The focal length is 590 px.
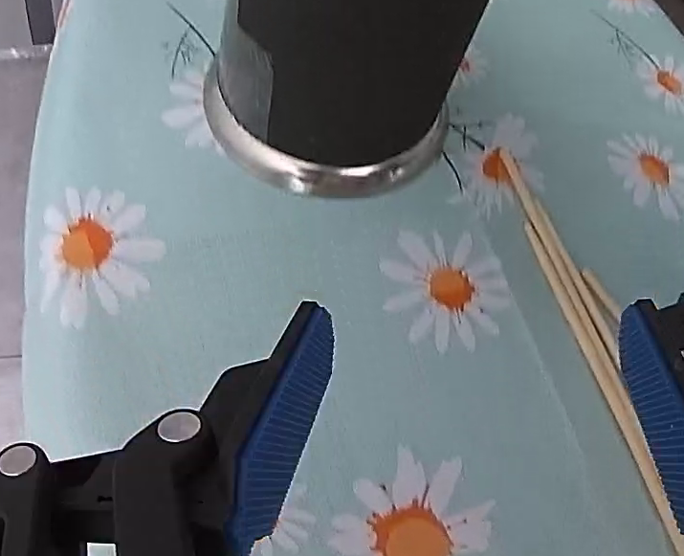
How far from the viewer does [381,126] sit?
23.4 cm

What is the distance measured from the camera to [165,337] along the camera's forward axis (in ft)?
0.700

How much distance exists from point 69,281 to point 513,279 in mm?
184

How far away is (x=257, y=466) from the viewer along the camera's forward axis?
86 millimetres

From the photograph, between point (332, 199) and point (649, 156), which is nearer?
point (332, 199)

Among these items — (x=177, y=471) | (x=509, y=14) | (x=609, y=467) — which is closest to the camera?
(x=177, y=471)

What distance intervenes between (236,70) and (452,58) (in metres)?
0.089

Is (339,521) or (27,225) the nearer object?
(339,521)

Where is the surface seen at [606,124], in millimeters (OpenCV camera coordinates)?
(154, -88, 312)

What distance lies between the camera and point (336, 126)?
0.751 feet

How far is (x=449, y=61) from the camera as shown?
0.222m

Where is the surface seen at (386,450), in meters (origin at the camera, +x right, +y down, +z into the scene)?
(0.014, 0.062, 0.207)

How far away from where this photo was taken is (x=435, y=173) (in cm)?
27.0

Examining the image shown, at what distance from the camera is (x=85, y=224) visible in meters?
0.227

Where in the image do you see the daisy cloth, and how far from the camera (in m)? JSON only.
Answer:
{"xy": [287, 281], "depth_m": 0.233}

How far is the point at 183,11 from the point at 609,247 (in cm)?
25.7

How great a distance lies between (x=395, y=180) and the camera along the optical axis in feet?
0.859

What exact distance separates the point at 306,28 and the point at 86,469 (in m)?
0.157
